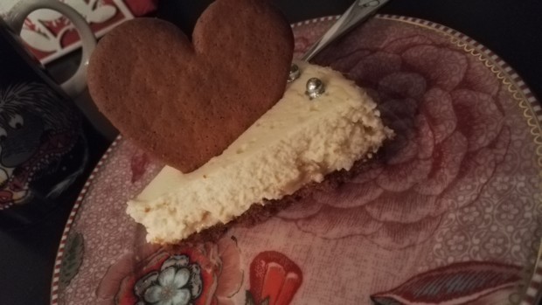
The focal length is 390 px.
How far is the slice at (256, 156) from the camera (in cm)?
16.8
